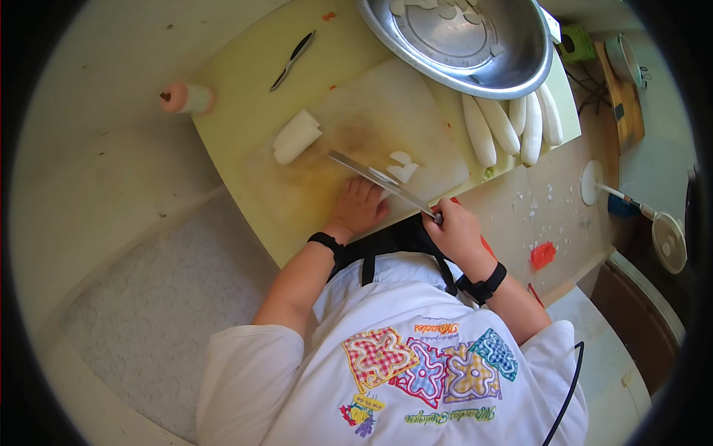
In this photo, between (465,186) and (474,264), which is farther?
(465,186)

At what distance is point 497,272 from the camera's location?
1.058ft

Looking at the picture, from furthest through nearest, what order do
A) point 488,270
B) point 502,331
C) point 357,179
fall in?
1. point 357,179
2. point 488,270
3. point 502,331

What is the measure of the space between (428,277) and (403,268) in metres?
0.05

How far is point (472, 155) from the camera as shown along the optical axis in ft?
1.45

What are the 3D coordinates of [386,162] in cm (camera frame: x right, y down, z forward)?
(6.4, -12.4, 45.4)

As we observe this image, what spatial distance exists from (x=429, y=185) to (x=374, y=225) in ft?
0.48

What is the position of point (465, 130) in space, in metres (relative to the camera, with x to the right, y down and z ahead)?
(0.235, -0.199, 0.418)

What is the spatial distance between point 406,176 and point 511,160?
0.28m

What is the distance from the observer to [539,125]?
0.37 m

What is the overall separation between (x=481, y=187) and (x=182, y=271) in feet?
4.98

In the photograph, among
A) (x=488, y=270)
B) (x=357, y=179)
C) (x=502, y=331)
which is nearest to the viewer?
(x=502, y=331)

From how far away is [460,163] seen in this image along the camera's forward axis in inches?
17.58

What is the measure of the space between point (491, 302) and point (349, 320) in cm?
25.2

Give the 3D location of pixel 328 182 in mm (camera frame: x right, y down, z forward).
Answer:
(-55, -84, 466)

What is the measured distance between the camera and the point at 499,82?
33.3 cm

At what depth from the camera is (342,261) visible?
1.723 feet

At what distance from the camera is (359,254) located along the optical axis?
1.678ft

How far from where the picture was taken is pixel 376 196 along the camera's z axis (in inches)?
16.78

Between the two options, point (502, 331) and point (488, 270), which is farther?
point (488, 270)

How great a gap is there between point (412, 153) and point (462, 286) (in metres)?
0.28

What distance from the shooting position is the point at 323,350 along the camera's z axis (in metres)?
0.22
